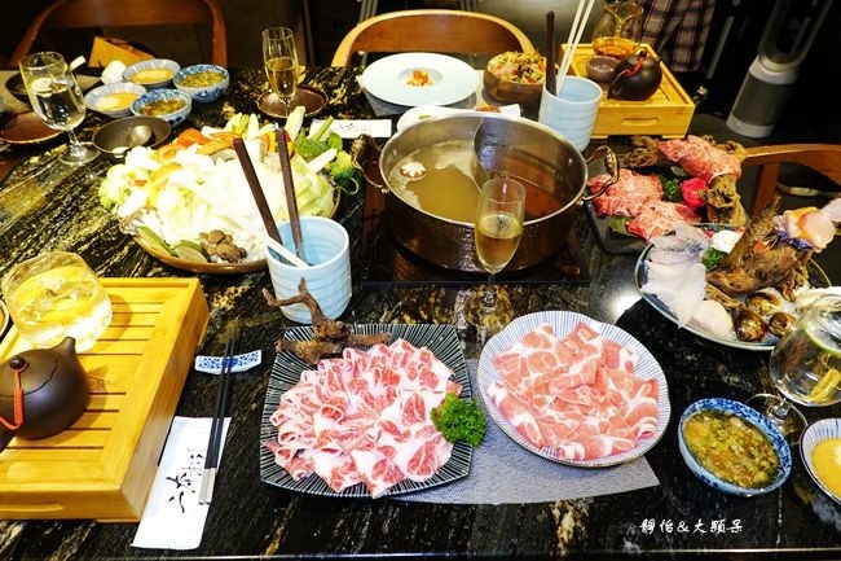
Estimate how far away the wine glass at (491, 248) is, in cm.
67.7
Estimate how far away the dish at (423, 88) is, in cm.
122.3
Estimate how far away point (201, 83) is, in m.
1.134
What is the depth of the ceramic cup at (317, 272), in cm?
73.3
